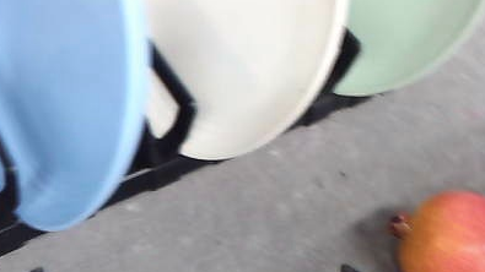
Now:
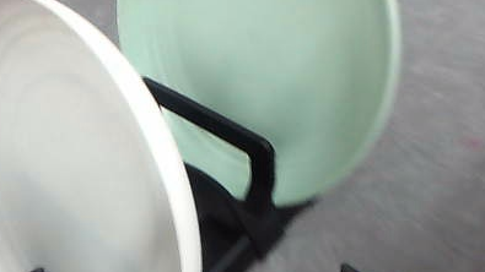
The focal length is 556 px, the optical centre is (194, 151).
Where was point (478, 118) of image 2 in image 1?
[483, 101]
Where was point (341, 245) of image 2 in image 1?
[362, 138]
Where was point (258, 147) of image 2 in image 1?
[351, 44]
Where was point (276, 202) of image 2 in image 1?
[336, 91]
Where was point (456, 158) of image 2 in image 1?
[458, 119]
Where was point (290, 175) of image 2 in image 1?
[356, 75]
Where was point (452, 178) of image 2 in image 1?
[450, 129]
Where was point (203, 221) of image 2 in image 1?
hidden
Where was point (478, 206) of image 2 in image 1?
[460, 152]
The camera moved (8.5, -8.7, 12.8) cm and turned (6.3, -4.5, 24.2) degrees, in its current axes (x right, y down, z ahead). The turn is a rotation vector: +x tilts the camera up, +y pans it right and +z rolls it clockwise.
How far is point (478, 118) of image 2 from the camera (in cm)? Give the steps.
Match in image 1: (483, 101)
Lens distortion: small
With the camera's turn undone = (483, 101) rotated by (-6.3, 4.5, -24.2) degrees = (499, 33)
Shift in y = 33 - 118 = -85 px
Pixels from centre = 33 - 151 = -118 px
Depth = (focal length * move down - pixels from centre * move ahead) / shift = (556 * (-8.7) - (-118) * 12.8) / (-85) = (-4837.2 - (-1510.4)) / (-85) = -3326.8 / (-85) = 39.1 cm
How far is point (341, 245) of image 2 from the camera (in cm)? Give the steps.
Match in image 1: (362, 138)
Lens distortion: small
With the camera's turn undone = (362, 138) rotated by (-6.3, 4.5, -24.2) degrees = (401, 119)
Shift in y = 119 - 245 = -126 px
Pixels from centre = 119 - 151 = -32 px
Depth = (focal length * move down - pixels from centre * move ahead) / shift = (556 * (-8.7) - (-32) * 12.8) / (-126) = (-4837.2 - (-409.6)) / (-126) = -4427.6 / (-126) = 35.1 cm
